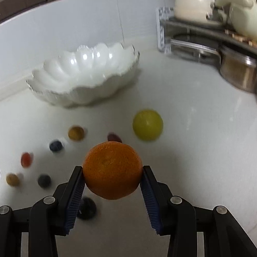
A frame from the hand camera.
What's the orange located at 113,171's width?

In reality, the orange located at 113,171 is 4.3cm wide.

What's the as-the-crow-flies distance from the white bowl located at 83,78 to the orange located at 113,171?

Taking depth into account, the white bowl located at 83,78 and the orange located at 113,171 are 37.8cm apart.

how far away is the orange located at 113,171 from the camera in this shot

Relative to the camera, the orange located at 113,171 sits at a depth of 10.1cm.

How far away from the viewer does the white bowl located at 83,78 sit?

The distance from the camera to the white bowl located at 83,78 is 43.1cm.

